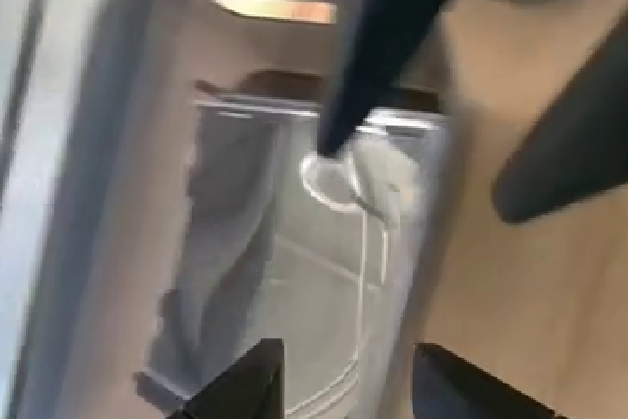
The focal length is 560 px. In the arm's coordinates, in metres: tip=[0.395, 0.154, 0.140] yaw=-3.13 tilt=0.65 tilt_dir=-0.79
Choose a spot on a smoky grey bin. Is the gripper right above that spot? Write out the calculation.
Smoky grey bin: at (96, 217)
Where the gripper would land: (485, 352)
Offset right in the picture ≈ -0.212 m
Offset up in the picture ≈ 0.073 m
Picture right, in the arm's axes = (cos(yaw), sin(yaw)) = (cos(-3.13), sin(-3.13)) = (-1.000, -0.012)
Picture up, in the arm's axes = (-sin(yaw), cos(yaw)) = (0.012, -1.000)
Move = offset right × picture right + offset up × picture up = -0.212 × (-1.000, -0.012) + 0.073 × (0.012, -1.000) = (0.213, -0.070) m
Target = tip + move = (0.395, 0.154) + (0.213, -0.070) = (0.608, 0.084) m
Length of the move = √(0.213² + (-0.070)²) = 0.224 m
Lined up (within 0.02 m)? 0.224 ≥ 0.02, so no
